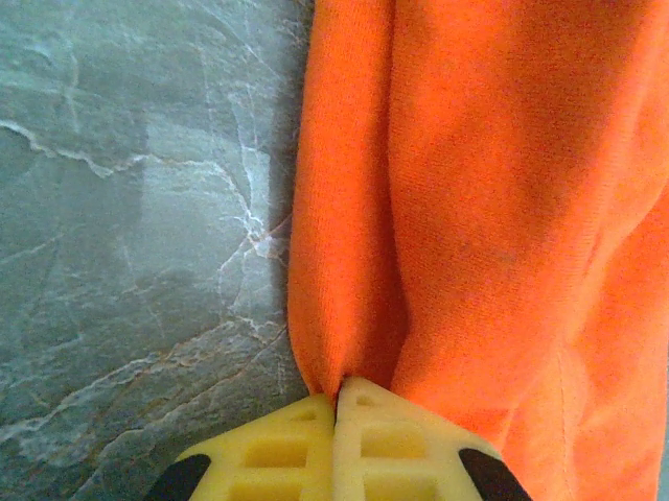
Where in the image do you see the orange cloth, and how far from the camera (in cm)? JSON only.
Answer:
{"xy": [470, 209], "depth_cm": 8.5}

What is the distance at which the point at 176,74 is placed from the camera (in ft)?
0.22

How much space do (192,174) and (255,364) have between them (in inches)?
1.55

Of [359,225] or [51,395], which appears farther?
[359,225]

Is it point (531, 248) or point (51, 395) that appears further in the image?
point (531, 248)

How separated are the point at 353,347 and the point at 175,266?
40 mm

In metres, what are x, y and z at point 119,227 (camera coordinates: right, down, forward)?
(-0.034, -0.004, 0.066)

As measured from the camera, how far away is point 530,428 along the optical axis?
0.12 m

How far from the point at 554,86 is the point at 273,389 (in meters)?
0.09

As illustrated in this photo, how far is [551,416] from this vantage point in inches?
4.86

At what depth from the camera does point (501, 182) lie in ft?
0.29

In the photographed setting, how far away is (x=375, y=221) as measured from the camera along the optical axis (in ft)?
0.28

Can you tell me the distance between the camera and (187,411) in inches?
3.03

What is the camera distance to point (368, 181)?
0.275 ft

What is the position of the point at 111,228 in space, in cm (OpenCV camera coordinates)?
(-3.5, -0.4, 6.5)

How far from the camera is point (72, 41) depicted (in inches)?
2.30
